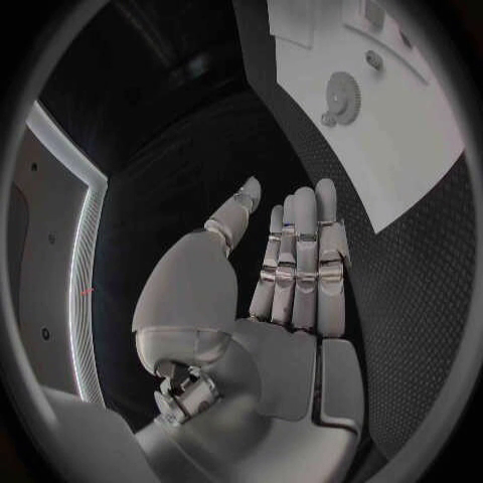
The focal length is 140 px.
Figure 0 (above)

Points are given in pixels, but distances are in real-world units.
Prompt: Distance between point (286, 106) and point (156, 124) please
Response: ~144.9 cm

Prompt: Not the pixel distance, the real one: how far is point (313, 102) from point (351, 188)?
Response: ~15.0 cm

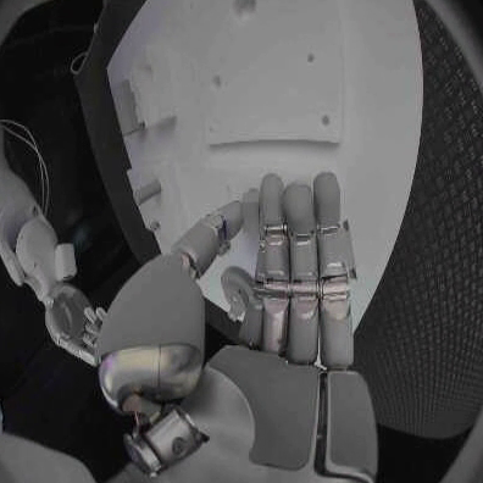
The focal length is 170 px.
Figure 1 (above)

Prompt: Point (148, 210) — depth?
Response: ~25.2 cm

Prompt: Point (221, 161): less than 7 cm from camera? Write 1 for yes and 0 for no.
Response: 0

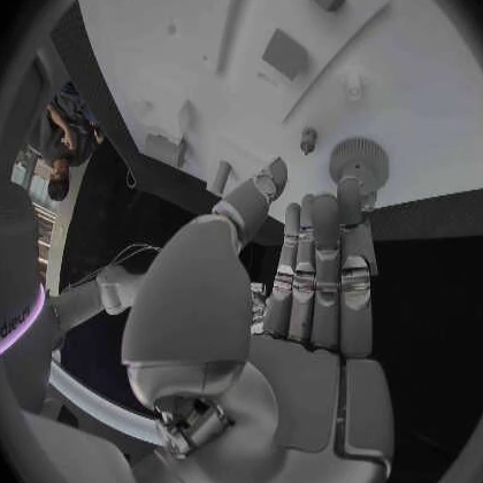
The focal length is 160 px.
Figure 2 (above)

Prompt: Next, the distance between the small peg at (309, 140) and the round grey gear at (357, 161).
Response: ~4.7 cm

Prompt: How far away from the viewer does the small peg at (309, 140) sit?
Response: ~11.7 cm

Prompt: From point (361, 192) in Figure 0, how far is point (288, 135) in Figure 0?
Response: ~29.9 cm

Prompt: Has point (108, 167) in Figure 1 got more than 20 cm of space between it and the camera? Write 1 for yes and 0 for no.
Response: 1

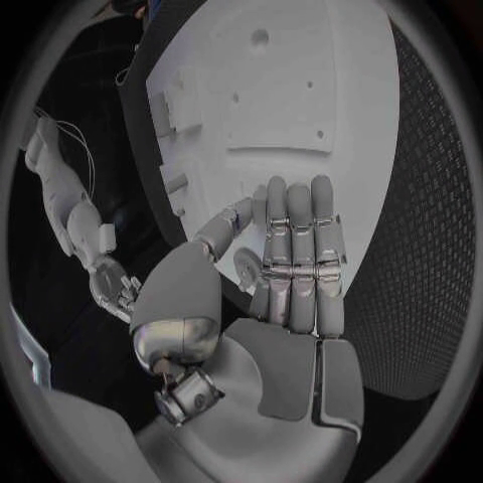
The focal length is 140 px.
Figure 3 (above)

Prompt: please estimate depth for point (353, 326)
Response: ~14.3 cm

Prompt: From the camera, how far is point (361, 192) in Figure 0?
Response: ~15.4 cm

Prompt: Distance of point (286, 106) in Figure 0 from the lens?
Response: ~30.3 cm

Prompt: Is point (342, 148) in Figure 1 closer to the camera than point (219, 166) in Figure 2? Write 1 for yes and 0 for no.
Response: 1

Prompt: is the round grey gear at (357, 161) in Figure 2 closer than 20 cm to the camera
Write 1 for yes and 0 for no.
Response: 1

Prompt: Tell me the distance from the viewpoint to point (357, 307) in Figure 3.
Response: ~12.9 cm

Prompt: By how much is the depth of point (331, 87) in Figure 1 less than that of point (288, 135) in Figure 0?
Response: 29.4 cm

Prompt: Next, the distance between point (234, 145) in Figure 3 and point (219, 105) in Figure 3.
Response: ~4.4 cm

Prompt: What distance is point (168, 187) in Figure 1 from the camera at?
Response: ~19.0 cm

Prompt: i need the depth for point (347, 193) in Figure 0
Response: ~19.3 cm

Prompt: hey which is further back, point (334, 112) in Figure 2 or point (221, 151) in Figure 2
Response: Point (221, 151) in Figure 2

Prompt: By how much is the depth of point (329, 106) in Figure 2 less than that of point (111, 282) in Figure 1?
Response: 95.7 cm

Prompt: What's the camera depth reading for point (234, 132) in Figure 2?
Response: ~15.9 cm

